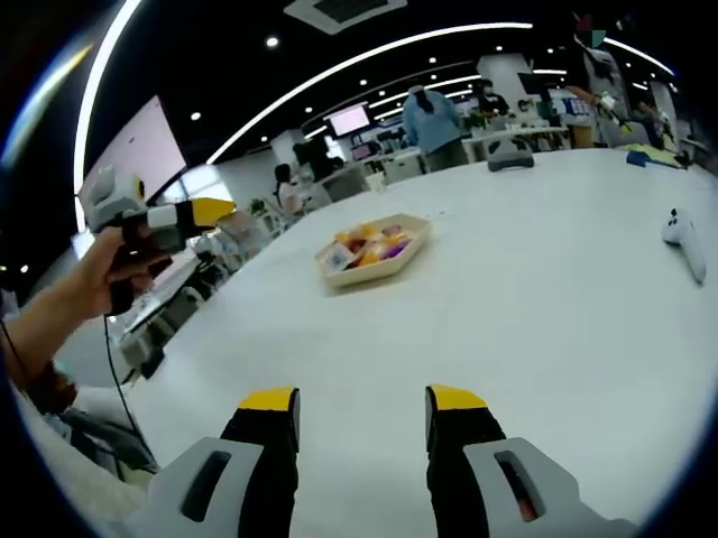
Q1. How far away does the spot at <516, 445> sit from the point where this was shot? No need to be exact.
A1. 2 inches

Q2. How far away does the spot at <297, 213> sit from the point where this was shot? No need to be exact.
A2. 103 inches

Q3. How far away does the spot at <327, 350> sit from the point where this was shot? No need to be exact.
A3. 10 inches

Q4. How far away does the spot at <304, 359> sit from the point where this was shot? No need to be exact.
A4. 10 inches

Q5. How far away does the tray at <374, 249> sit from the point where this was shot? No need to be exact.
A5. 14 inches

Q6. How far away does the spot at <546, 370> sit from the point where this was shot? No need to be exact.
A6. 5 inches

